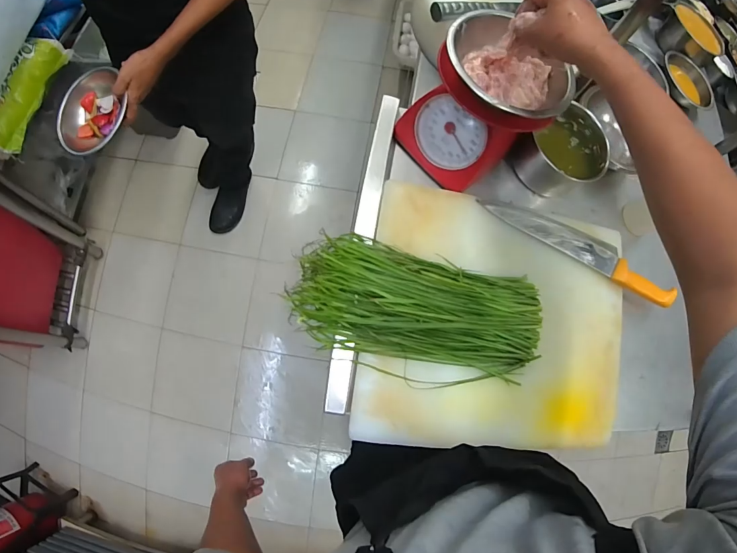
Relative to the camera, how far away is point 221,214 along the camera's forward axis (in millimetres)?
1328

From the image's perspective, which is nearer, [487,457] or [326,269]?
[487,457]

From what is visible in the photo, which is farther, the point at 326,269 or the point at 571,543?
the point at 326,269

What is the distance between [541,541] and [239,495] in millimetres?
489

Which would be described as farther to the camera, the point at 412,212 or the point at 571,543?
the point at 412,212

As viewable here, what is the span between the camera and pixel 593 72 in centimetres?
29.7

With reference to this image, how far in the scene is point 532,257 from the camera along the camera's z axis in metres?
0.547

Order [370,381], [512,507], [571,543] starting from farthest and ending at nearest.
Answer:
1. [370,381]
2. [512,507]
3. [571,543]

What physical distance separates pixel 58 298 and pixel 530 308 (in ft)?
5.208

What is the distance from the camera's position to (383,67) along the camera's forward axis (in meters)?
1.546

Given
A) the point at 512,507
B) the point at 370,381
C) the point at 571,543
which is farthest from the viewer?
the point at 370,381

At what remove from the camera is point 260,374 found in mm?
1309

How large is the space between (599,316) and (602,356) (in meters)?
0.061

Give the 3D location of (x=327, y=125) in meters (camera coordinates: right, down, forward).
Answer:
(-0.162, -0.577, 1.508)

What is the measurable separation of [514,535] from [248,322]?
3.920 feet

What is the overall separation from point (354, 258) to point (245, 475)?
0.412m

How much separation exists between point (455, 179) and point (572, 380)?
329 millimetres

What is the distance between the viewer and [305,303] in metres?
0.516

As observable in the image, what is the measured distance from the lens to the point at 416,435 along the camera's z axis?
0.488 meters

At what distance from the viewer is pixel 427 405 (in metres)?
0.494

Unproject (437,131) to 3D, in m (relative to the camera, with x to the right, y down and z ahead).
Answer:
(0.094, -0.201, 0.543)

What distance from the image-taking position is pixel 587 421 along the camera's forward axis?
0.506 meters

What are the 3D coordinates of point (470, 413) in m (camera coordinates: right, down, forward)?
(0.129, 0.176, 0.497)
